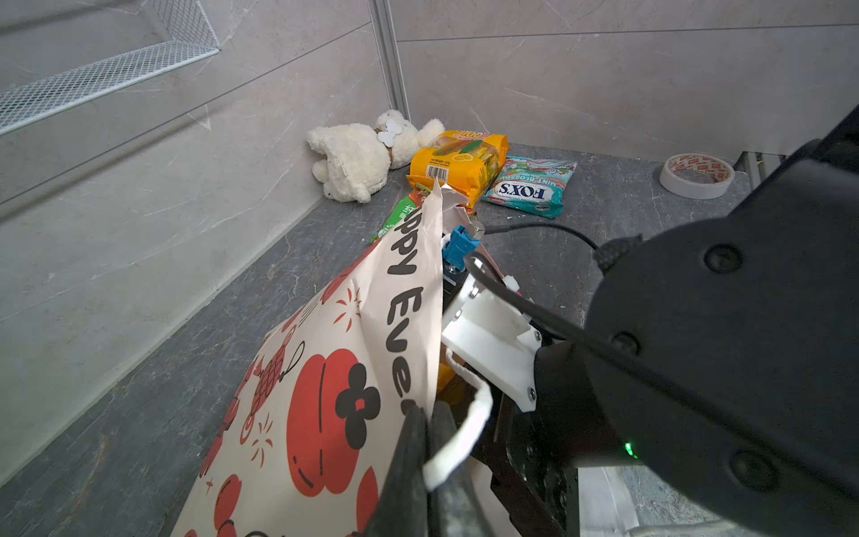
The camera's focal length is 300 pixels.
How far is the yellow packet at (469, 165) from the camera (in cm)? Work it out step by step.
Real span: about 14.8 cm
Opposite edges: (421, 149), (496, 174)
Span in pixels = sqrt((496 - 421)^2 + (174 - 149)^2) = 79 px
Depth = focal length * real span / span in pixels = 300 * 14.8 / 79 = 56.2 cm
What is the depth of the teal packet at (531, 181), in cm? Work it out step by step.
Real span: about 11.5 cm
Opposite edges: (499, 173), (564, 190)
Span in pixels = sqrt((564 - 499)^2 + (190 - 173)^2) = 67 px
Depth = focal length * real span / span in pixels = 300 * 11.5 / 67 = 51.5 cm
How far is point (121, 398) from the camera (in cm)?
39.7
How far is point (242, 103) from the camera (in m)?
0.495
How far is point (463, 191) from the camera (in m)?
0.523
